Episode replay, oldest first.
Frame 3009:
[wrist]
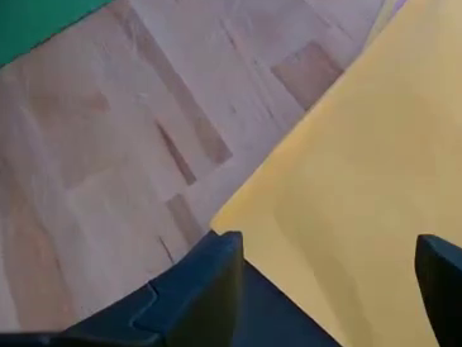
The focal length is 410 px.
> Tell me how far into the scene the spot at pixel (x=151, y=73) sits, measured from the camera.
26.2 cm
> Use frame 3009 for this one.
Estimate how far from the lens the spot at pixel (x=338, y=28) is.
23.0 cm
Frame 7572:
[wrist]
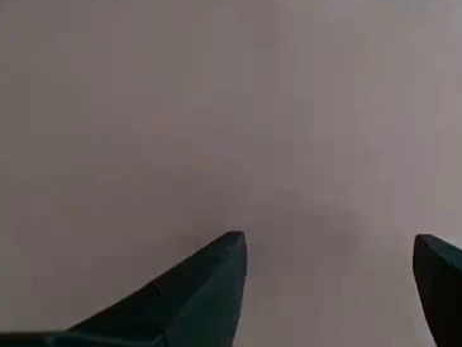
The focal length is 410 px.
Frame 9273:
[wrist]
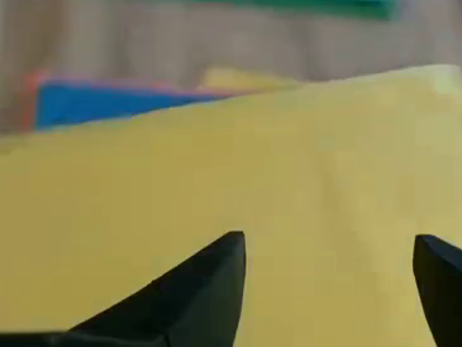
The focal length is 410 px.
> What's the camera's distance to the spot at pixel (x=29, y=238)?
18.8 cm
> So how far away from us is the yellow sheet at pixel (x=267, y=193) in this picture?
21.1 cm
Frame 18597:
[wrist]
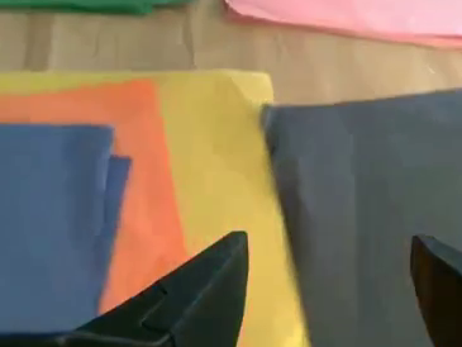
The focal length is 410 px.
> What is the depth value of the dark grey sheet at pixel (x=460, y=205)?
25.1 cm
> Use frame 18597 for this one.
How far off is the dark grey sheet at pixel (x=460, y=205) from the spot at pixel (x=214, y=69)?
18.7 cm
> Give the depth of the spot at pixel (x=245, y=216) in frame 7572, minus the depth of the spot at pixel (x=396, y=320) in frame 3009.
-4.4 cm
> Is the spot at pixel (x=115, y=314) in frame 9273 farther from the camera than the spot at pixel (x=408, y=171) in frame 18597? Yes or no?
No
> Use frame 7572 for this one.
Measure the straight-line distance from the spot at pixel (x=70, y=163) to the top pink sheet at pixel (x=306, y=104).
6.5 cm
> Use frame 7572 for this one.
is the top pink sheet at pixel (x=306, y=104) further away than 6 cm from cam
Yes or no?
Yes
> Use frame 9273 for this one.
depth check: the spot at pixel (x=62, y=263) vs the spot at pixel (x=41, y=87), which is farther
The spot at pixel (x=41, y=87)
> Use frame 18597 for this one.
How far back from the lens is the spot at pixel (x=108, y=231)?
22.1 cm
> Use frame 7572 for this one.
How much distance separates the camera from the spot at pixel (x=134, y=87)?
11.6 cm
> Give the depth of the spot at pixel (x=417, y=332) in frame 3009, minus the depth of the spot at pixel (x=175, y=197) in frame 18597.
-8.3 cm
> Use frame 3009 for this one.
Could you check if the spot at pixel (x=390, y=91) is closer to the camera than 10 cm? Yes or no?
No
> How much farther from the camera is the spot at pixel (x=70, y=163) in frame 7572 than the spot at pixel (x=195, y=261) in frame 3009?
2.6 cm
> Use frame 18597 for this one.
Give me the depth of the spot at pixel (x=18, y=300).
20.2 cm
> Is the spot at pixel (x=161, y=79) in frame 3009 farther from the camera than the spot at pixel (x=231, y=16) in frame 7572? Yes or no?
Yes
